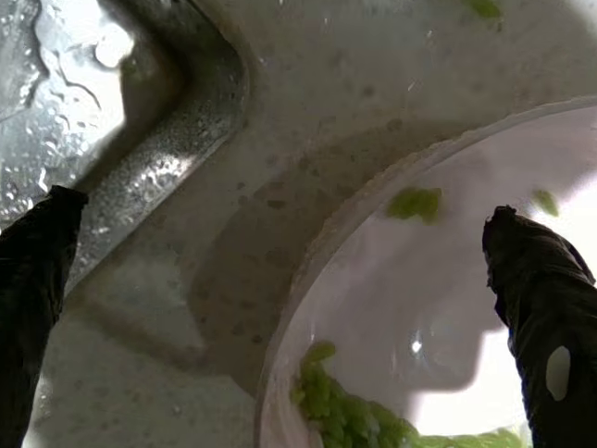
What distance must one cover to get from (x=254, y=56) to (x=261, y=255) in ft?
0.172

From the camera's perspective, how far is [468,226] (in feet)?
0.562

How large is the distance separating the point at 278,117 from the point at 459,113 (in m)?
0.049

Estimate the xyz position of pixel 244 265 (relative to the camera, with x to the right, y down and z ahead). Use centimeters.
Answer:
(-1.5, 1.1, 16.6)

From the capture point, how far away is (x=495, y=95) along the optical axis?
0.557 feet

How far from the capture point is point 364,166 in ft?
0.549

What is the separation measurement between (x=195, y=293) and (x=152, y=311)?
0.043 ft

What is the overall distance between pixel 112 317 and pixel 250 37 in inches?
3.24

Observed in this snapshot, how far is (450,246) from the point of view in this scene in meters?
0.172

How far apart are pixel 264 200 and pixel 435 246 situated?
0.161 ft

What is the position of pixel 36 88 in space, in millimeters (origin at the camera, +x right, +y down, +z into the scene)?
(-70, -37, 157)

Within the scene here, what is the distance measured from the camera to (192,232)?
0.161m

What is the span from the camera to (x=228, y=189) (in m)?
0.160

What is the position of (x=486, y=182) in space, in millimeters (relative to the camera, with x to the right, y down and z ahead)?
(49, -11, 169)

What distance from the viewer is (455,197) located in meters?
0.169

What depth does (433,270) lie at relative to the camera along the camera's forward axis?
17.3 centimetres

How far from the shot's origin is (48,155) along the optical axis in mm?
162

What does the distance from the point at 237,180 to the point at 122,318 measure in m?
0.050
